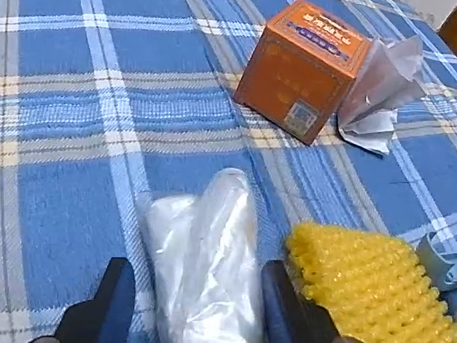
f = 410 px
If the left and right halves of the photo were swapped, would the orange box @ (304, 62) end up in the left half?
Answer:
yes
Mirror this picture across its vertical midline: is the orange box @ (304, 62) now right or left of centre?
Answer:
left
